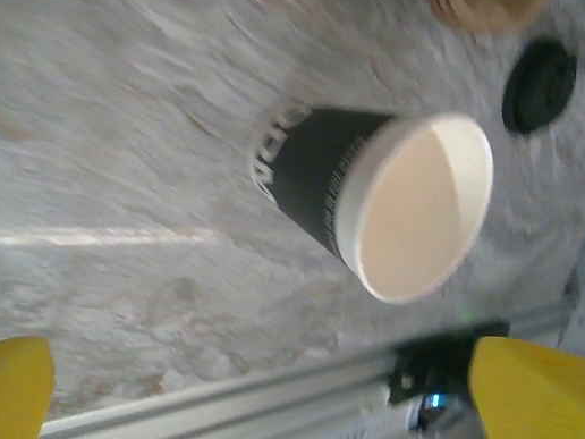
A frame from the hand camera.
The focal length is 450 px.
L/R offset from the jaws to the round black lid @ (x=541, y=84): 24.2 cm to the right.
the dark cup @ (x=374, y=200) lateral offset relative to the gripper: 4.5 cm to the right.
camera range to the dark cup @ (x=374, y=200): 17.6 cm.
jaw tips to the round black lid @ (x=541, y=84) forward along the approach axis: 31.8 cm.
